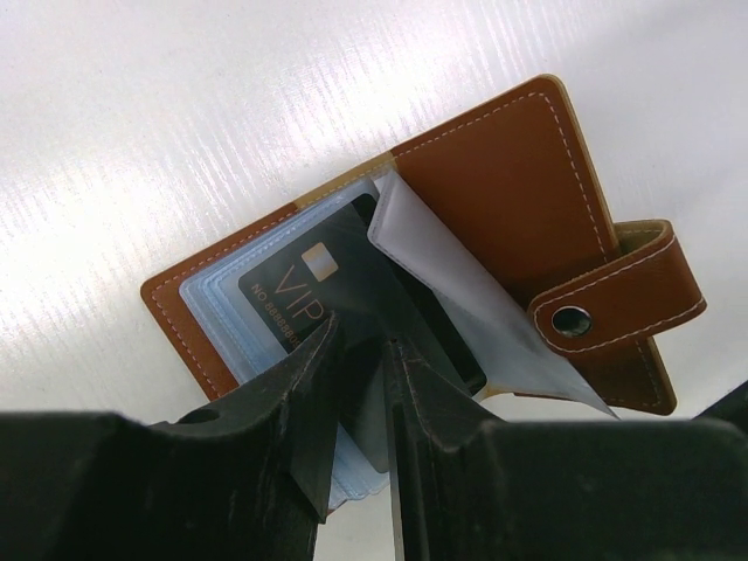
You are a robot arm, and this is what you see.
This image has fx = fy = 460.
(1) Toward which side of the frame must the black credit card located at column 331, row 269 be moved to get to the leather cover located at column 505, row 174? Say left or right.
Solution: right
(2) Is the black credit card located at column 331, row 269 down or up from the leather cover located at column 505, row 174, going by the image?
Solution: down
